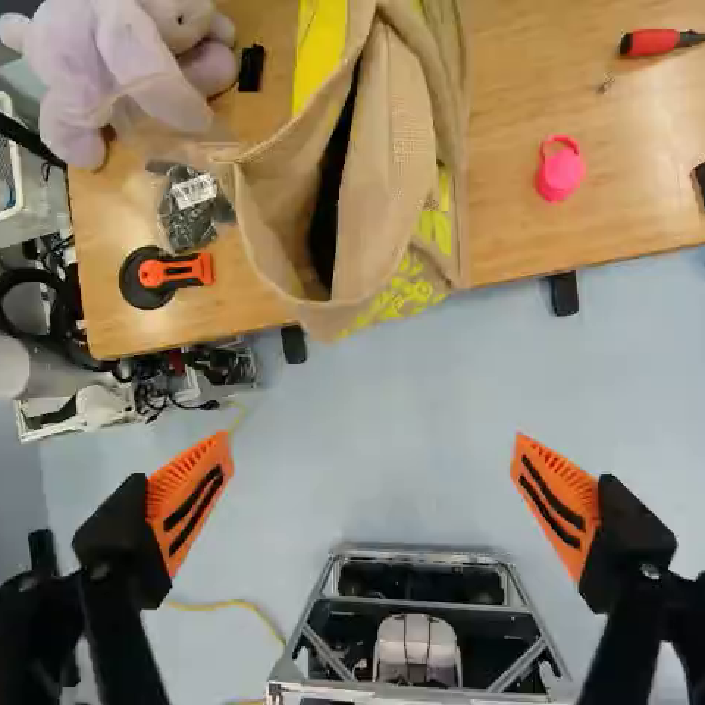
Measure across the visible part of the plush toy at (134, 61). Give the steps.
True size ≈ 26.7 cm
Opposite edges: (45, 92), (234, 28)
Apparent size = √((234 - 45)² + (92 - 28)²) = 200 px
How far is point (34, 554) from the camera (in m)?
1.31
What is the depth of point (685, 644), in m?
0.10
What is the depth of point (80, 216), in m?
0.53
